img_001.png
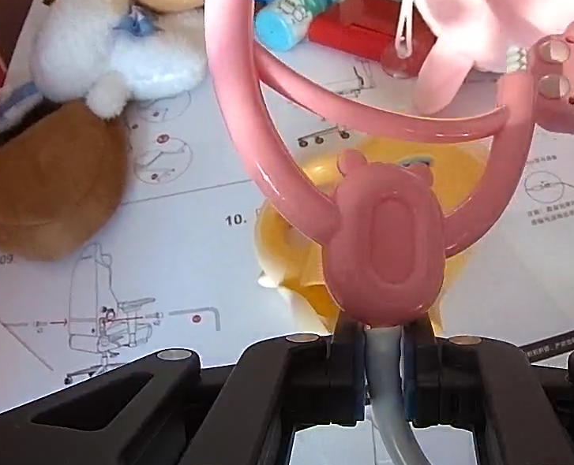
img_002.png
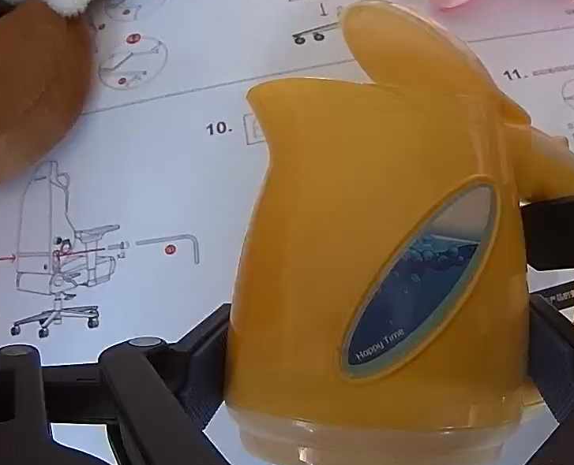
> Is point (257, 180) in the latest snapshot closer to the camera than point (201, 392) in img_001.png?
no
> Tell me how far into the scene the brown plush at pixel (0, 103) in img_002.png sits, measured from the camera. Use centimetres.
22
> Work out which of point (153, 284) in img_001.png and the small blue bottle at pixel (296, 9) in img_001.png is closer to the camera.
point (153, 284) in img_001.png
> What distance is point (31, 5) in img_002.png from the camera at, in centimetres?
25
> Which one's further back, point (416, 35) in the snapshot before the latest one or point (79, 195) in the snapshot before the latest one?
point (416, 35) in the snapshot before the latest one
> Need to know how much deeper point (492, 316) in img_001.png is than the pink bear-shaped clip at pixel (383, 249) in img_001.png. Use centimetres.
13
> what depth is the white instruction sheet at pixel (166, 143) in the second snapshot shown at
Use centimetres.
24
